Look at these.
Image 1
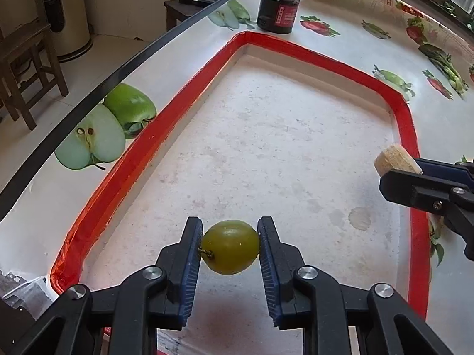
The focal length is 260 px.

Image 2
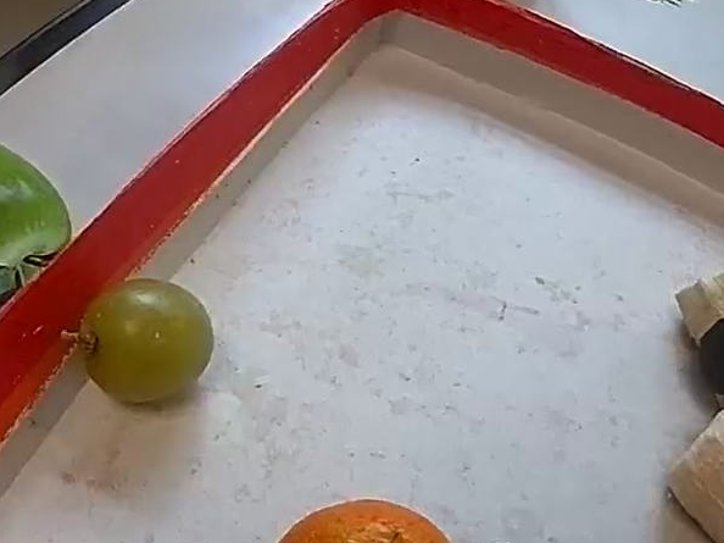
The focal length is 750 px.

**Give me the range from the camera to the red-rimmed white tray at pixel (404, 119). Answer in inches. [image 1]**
9.0

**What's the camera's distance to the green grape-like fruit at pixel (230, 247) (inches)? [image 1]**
4.1

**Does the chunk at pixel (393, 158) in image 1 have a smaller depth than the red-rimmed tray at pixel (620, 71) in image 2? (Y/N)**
Y.

